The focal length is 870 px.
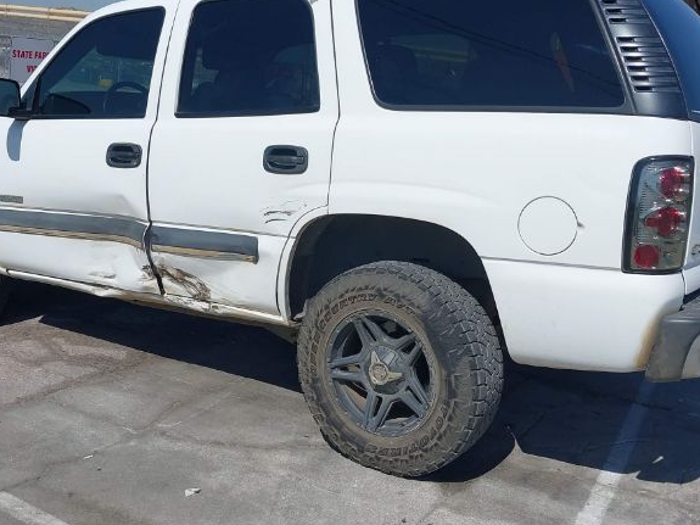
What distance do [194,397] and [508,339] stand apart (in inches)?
73.4

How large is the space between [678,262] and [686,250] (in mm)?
52

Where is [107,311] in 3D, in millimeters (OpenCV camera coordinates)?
(-1648, 330, 5955)

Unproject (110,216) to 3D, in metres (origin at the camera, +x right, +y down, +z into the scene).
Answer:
(-1.20, -0.23, 4.38)

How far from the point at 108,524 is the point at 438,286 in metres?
1.53

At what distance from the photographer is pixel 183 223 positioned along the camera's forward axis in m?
4.12

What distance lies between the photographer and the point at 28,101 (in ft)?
15.7

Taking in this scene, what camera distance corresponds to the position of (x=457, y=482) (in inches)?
147

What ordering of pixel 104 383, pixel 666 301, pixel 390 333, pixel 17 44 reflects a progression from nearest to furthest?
pixel 666 301, pixel 390 333, pixel 104 383, pixel 17 44

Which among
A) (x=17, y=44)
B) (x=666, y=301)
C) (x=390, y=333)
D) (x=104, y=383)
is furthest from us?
(x=17, y=44)

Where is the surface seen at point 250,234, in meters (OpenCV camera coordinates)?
(-0.45, -0.13, 3.91)

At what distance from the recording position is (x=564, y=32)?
3302 mm

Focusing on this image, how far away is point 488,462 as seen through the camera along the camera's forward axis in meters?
3.94

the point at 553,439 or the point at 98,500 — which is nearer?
the point at 98,500

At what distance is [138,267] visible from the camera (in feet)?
14.3

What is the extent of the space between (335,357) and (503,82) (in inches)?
53.2

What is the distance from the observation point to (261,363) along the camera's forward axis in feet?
16.8

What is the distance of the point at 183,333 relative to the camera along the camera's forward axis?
5.58 meters

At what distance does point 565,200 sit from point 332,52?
1245 mm

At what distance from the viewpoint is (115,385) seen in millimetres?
4636

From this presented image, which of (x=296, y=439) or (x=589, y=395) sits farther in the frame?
(x=589, y=395)

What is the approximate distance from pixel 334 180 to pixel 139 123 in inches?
47.1

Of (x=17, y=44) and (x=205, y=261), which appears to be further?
(x=17, y=44)
